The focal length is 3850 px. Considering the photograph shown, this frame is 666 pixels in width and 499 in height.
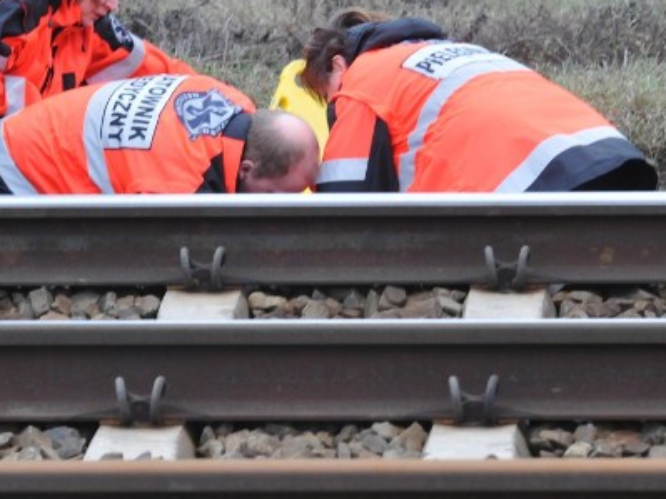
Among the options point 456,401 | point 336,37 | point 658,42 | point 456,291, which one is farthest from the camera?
point 658,42

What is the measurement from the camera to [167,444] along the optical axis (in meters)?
8.69

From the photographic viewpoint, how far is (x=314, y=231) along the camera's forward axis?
34.8ft

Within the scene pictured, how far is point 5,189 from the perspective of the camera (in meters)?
12.4

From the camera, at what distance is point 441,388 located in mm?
9008

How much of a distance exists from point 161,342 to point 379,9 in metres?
8.82

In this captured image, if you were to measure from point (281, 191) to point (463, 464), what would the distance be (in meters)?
4.22

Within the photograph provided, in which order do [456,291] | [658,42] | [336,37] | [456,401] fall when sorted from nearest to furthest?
[456,401] < [456,291] < [336,37] < [658,42]

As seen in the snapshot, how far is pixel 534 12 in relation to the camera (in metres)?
17.2

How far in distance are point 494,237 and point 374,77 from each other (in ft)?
7.36

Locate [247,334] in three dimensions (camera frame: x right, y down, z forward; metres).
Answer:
(-0.20, 0.20, 9.10)

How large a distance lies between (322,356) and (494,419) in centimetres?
51

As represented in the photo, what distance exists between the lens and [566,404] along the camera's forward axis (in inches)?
352

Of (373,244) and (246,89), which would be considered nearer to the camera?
(373,244)

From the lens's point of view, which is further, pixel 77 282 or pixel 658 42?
pixel 658 42

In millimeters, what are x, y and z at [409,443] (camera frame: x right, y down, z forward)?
(174, 439, 8733)

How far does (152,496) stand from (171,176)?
4.08 meters

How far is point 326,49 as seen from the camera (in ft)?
43.8

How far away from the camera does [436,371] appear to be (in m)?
9.05

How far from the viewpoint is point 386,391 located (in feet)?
29.6

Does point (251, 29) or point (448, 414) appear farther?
point (251, 29)

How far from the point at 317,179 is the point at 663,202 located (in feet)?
6.14

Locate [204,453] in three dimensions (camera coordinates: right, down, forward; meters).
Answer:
(-0.29, 0.47, 8.80)
